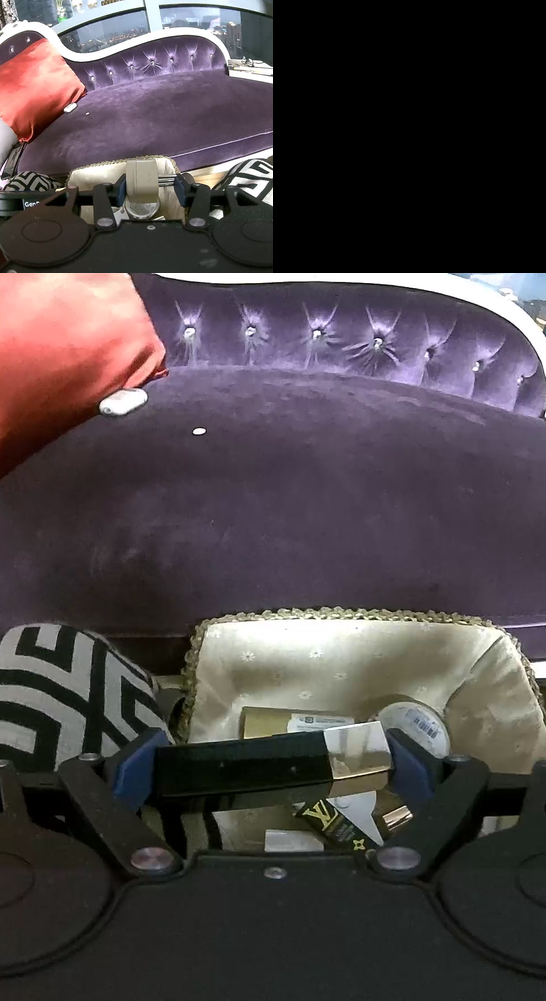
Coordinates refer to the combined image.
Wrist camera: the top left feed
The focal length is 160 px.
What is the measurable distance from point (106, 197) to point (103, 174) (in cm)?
25.5

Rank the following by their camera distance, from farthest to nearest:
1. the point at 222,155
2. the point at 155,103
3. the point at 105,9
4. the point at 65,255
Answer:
the point at 105,9 > the point at 155,103 > the point at 222,155 > the point at 65,255

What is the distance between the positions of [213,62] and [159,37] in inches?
11.36

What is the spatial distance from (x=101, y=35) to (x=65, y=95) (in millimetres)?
483

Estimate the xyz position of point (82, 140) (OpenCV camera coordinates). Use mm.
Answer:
(-144, 10, 401)

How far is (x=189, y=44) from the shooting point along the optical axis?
0.601m

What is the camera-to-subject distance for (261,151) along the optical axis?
1.102ft

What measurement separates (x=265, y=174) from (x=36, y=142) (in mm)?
582

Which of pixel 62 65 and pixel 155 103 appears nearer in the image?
pixel 155 103

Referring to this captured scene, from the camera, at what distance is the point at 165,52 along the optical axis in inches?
24.67

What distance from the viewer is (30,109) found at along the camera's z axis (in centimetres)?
44.8

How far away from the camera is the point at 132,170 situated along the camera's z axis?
0.383ft

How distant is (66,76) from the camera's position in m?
0.597

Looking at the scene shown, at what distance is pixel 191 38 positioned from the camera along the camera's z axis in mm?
589

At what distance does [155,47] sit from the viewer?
61.7 cm

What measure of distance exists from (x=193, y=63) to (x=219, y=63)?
5.64 inches

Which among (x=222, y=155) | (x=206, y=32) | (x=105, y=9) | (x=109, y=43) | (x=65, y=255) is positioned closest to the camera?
(x=65, y=255)

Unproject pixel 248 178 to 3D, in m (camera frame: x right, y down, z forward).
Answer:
(0.115, 0.043, 0.128)

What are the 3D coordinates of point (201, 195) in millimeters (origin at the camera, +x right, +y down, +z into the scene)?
(35, 32, 76)

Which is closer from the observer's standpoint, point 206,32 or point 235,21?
point 206,32

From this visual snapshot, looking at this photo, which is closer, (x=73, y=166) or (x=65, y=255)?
(x=65, y=255)

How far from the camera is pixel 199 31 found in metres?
0.579

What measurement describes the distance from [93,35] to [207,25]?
679mm
